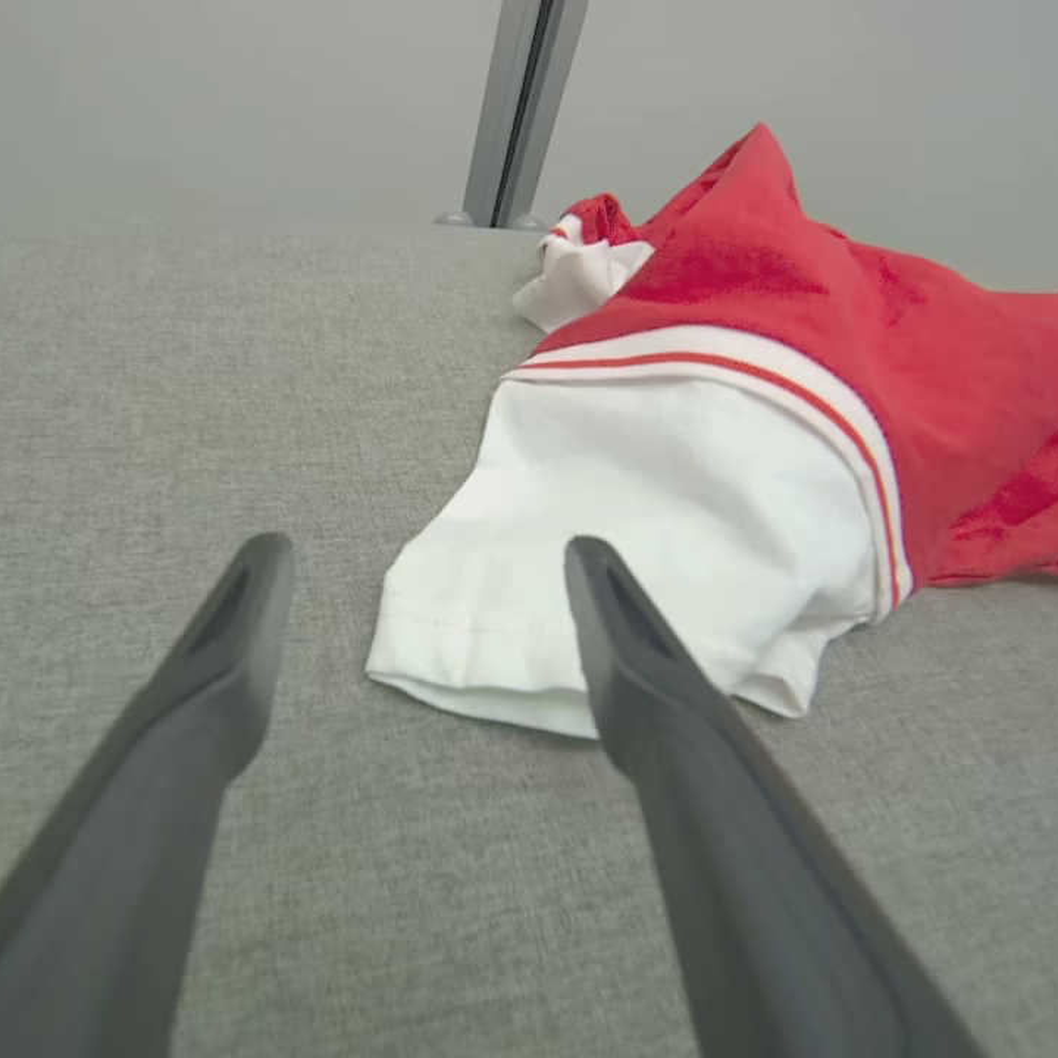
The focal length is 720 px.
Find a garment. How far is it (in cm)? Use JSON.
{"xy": [960, 401], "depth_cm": 19.4}
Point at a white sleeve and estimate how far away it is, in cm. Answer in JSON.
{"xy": [666, 465], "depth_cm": 17.2}
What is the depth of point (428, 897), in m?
0.132
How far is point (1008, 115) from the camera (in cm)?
65.7
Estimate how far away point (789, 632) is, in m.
0.168
